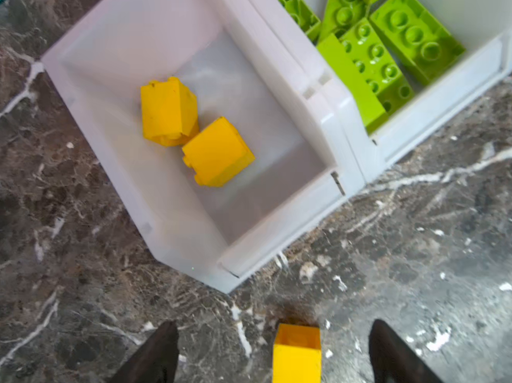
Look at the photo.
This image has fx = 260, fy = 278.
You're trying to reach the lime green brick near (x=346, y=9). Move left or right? right
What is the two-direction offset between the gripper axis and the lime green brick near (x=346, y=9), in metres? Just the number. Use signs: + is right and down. [0.060, -0.111]
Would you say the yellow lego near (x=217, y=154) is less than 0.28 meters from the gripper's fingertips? Yes
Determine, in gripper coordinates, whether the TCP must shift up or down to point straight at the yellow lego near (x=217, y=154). up
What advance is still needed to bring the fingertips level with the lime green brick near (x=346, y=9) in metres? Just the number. 0.170
